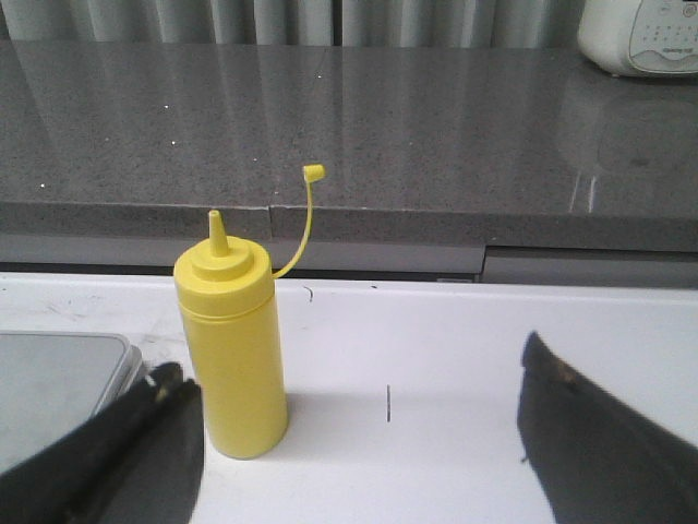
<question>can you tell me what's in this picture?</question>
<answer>a yellow squeeze bottle stands on a white surface beside a flat grey item, with dark gripper fingers in front and a dark stone counter behind.</answer>
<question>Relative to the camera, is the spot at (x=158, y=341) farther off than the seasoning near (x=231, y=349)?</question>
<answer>yes</answer>
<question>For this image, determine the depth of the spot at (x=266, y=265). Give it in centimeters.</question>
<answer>33.9 centimeters</answer>
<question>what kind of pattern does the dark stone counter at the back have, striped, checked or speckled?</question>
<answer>speckled</answer>
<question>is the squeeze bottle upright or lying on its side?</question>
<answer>upright</answer>
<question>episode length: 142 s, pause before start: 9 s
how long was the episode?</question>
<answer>142 seconds</answer>
